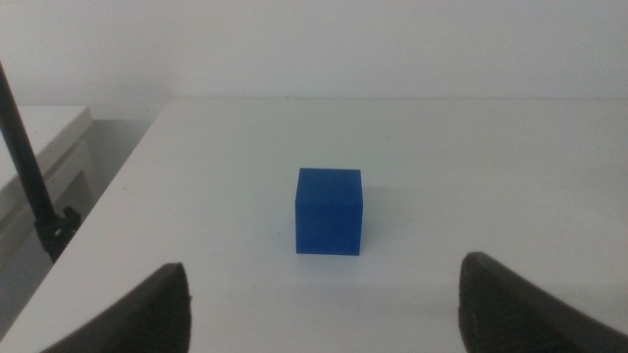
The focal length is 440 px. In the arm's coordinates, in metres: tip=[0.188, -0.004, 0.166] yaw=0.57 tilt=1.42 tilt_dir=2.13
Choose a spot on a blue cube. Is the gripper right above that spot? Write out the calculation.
Blue cube: at (328, 204)
Spot straight below the gripper: below the image
Error right in the image ≈ 0.007 m
Error up in the image ≈ 0.182 m
Image right, in the arm's axes = (cos(yaw), sin(yaw)) = (cos(0.57), sin(0.57)) = (0.842, 0.540)
Image up, in the arm's axes = (-sin(yaw), cos(yaw)) = (-0.540, 0.842)
Move = error right * image right + error up * image up = 0.007 * (0.842, 0.540) + 0.182 * (-0.540, 0.842) = (-0.092, 0.157) m
Target = tip + move = (0.188, -0.004) + (-0.092, 0.157) = (0.096, 0.153) m
Distance to move = sqrt((-0.092)^2 + 0.157^2) = 0.182 m
Lined up (within 0.02 m)? 0.182 >= 0.02, so no
